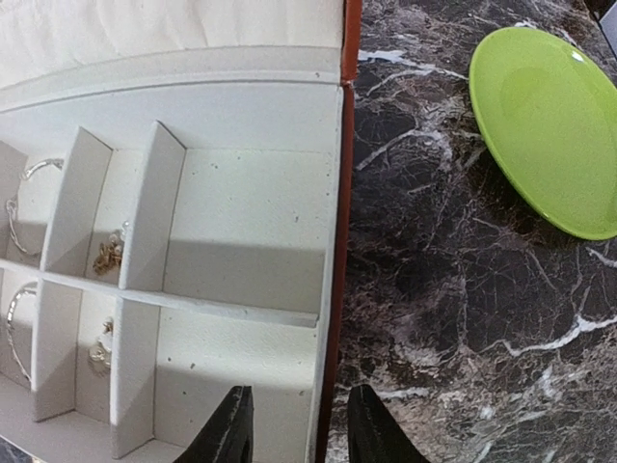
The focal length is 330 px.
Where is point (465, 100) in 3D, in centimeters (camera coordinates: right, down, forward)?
(10.1, -8.0, 17.3)

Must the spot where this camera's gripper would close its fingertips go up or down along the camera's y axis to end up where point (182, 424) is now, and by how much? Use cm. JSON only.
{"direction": "down", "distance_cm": 4.7}

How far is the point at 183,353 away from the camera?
0.493 feet

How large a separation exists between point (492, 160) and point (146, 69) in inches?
7.26

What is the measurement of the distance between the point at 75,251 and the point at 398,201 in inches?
6.89

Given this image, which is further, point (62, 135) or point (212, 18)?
point (62, 135)

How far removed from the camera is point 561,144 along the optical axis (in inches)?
6.20

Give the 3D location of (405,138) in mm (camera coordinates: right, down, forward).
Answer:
(58, -51, 170)

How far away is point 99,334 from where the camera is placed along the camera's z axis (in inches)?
6.04

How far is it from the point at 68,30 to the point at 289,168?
13.0 cm

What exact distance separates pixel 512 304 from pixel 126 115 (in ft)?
0.721

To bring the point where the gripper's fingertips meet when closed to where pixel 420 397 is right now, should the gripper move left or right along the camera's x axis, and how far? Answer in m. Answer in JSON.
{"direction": "right", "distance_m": 0.060}

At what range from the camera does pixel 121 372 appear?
0.404 ft

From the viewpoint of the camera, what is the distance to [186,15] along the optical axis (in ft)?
0.346

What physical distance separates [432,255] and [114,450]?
0.181m

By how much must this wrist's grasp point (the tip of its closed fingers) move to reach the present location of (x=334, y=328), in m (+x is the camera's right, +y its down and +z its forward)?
(0.010, -0.023, 0.002)

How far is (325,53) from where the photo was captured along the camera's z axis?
0.114m

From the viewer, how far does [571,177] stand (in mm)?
153

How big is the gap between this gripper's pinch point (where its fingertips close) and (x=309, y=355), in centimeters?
5.5

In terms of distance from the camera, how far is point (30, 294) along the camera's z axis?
16.0 cm

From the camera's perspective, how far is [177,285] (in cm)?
15.8

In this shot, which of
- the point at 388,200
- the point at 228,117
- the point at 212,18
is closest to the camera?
the point at 212,18

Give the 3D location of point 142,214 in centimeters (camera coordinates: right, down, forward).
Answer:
(-7.0, -0.8, 13.6)

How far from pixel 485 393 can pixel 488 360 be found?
0.018 m

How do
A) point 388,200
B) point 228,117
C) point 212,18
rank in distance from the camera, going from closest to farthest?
point 212,18, point 228,117, point 388,200

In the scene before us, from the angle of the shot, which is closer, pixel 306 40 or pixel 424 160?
pixel 306 40

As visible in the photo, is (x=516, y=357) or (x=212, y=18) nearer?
(x=212, y=18)
